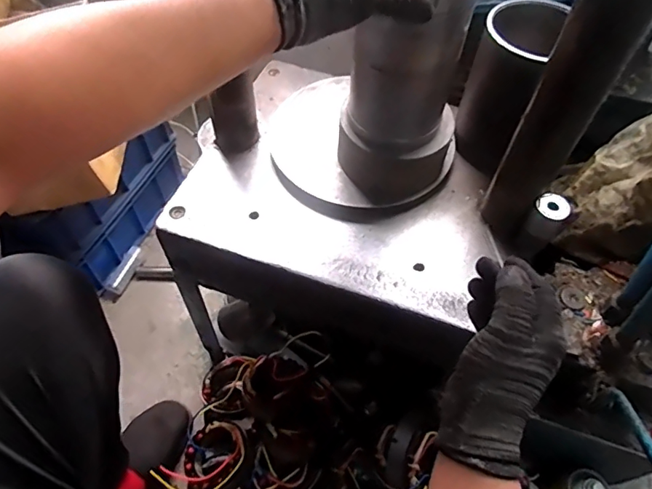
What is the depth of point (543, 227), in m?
0.586
